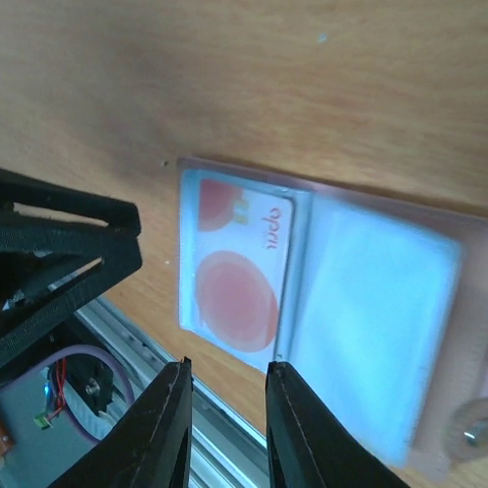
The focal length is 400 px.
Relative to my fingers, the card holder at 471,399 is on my right.
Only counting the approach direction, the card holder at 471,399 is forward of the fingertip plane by 34 millimeters.
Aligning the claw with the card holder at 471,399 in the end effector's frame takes 88 millimeters right and 42 millimeters down.
